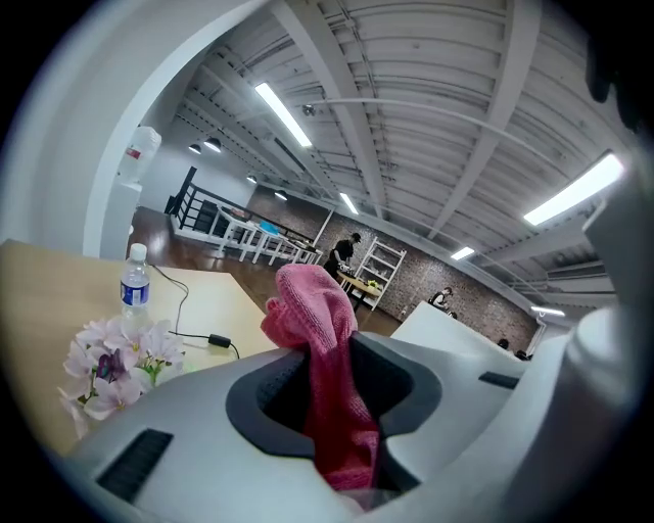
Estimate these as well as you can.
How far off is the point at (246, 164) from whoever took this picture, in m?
4.72
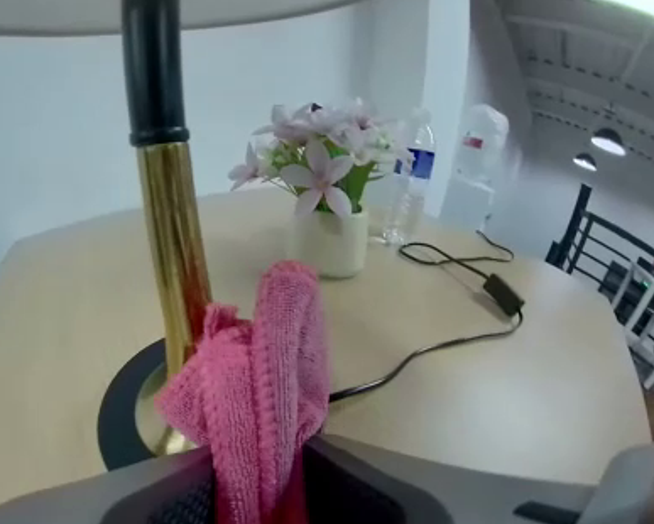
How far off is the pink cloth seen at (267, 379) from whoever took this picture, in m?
0.08
